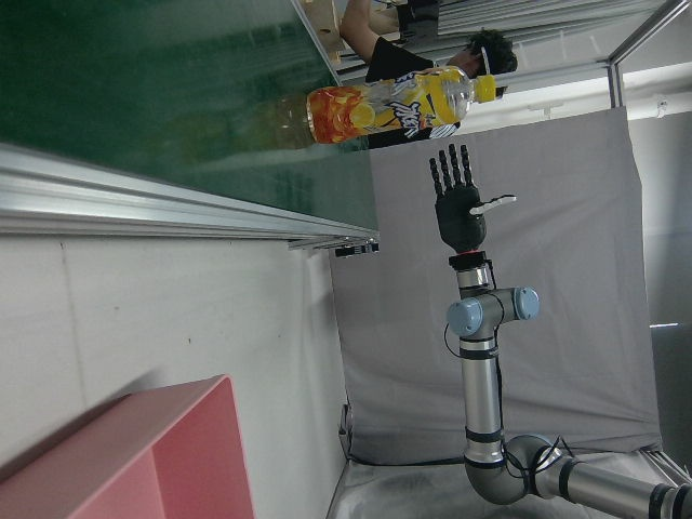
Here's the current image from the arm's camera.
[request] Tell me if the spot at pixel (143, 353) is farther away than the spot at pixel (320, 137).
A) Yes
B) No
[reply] B) No
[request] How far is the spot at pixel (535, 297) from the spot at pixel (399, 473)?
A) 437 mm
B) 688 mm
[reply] B) 688 mm
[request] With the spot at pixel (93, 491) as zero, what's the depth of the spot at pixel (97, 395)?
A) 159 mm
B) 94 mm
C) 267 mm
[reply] A) 159 mm
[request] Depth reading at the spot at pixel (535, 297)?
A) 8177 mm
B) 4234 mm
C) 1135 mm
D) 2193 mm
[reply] C) 1135 mm
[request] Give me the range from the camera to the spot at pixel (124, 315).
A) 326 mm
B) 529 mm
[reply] B) 529 mm
